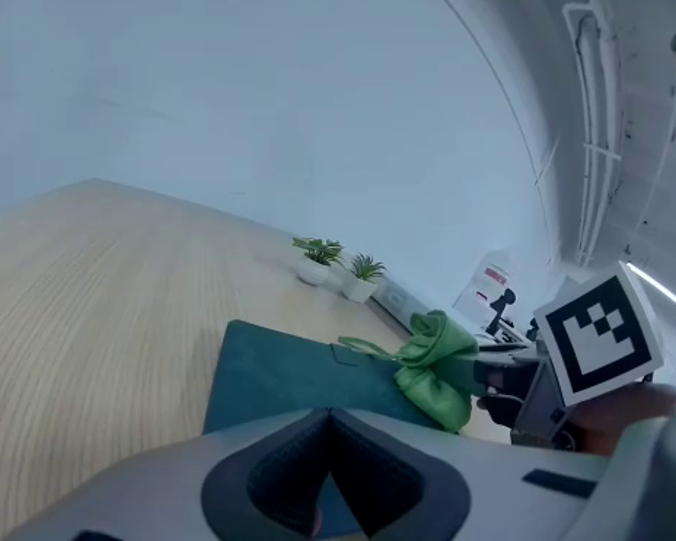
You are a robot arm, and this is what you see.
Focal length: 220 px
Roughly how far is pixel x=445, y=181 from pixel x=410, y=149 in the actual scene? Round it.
They're about 0.32 m apart.
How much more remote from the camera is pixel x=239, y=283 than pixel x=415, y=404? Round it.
It's 0.11 m deeper.
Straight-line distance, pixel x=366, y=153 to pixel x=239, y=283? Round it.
approx 0.80 m
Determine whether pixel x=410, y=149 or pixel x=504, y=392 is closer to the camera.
Pixel x=504, y=392, it seems.
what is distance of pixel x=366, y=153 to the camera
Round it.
Around 0.86 m.
